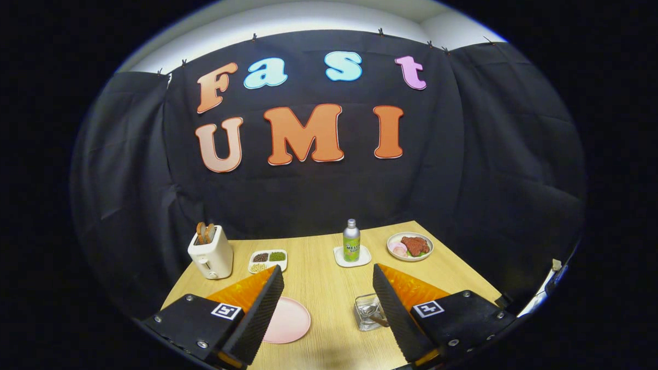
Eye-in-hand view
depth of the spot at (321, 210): 90.8 centimeters.
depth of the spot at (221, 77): 67.3 centimeters.
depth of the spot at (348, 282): 50.1 centimeters.
